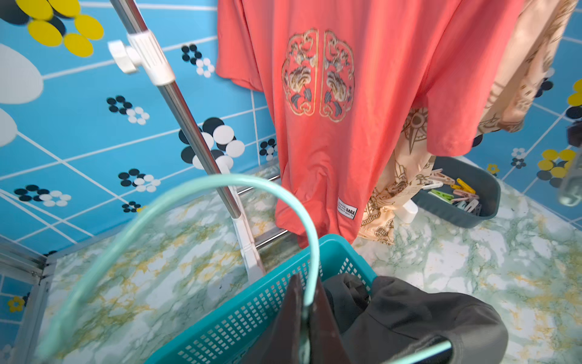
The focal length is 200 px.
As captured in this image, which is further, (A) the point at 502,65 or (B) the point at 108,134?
(B) the point at 108,134

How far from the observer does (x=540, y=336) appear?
0.363 metres

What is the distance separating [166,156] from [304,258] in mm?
424

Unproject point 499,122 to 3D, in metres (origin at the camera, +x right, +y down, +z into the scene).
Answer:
(0.277, -0.063, 0.283)

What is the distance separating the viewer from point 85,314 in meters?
0.401

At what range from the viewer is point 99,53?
0.360m

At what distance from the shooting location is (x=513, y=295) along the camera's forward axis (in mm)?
406

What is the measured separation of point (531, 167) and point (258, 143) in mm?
800

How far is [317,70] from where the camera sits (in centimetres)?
34.0

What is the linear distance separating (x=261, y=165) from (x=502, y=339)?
621 mm

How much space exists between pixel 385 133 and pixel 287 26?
0.224m

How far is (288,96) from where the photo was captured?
0.385 meters

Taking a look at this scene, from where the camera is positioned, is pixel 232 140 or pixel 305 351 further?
pixel 232 140

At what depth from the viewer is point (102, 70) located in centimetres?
37.3

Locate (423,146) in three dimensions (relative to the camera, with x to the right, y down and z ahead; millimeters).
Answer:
(207, -38, 342)

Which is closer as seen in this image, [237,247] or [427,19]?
[427,19]

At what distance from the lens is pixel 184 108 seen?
284 mm
